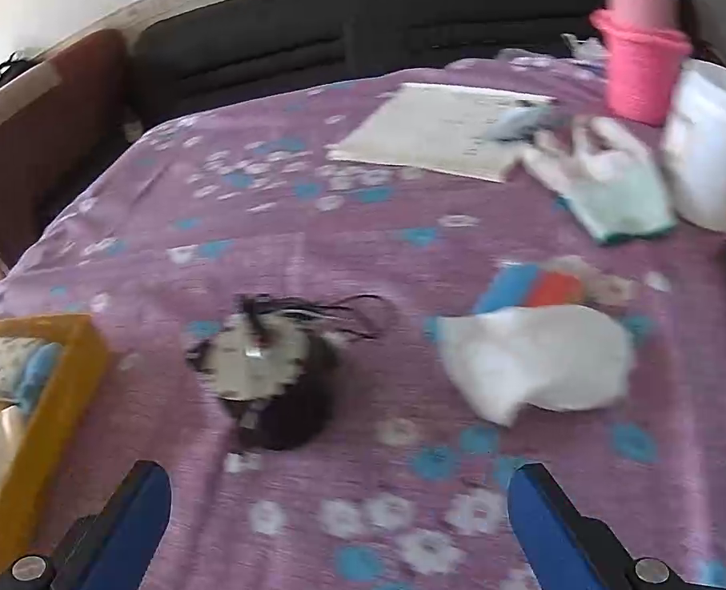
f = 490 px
(1) The surface at <314, 210> from the surface at <489, 400>, distance (inches)?
Solution: Somewhere around 9.9 inches.
(2) Estimate the camera's range to the surface at <477, 298>. Answer in inches.
Solution: Around 12.1 inches.
(3) Depth reading at the surface at <489, 400> (inches)?
Solution: 9.2 inches or so.
(4) Tell me the distance from the viewpoint to the surface at <46, 471>. Answer in inches.
Solution: About 10.3 inches from the camera.
(5) What distance separates the surface at <177, 453> from the surface at <477, 298> (inches)?
Solution: About 8.3 inches.
